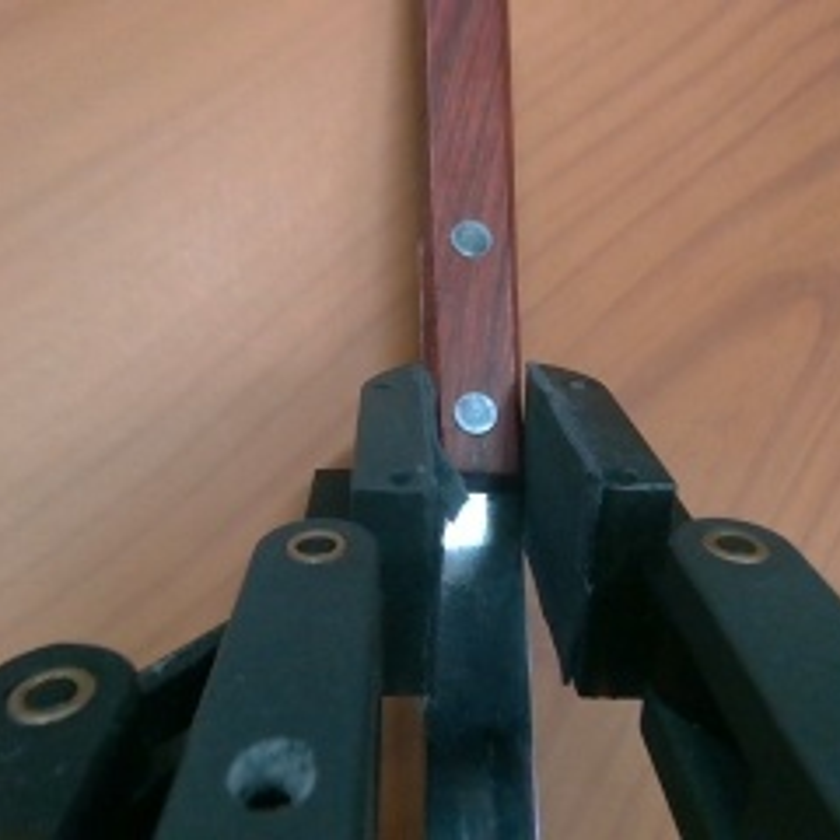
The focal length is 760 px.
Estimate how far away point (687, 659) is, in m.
0.07
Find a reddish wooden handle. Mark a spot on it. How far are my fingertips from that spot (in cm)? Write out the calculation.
Where the fingertips would meet: pixel (463, 470), depth ≈ 11.4 cm
Reddish wooden handle: pixel (467, 302), depth ≈ 10.3 cm
Ahead = object depth - fingertip depth = 10.3 - 11.4 = -1.1 cm
Right of the fingertips ≈ 0.0 cm
Down from the fingertips ≈ -2.3 cm
Distance = √(ahead² + right² + down²) = √((-1.1)² + 0.0² + (-2.3)²) = 2.5 cm
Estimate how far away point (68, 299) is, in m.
0.11
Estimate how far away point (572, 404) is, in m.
0.09
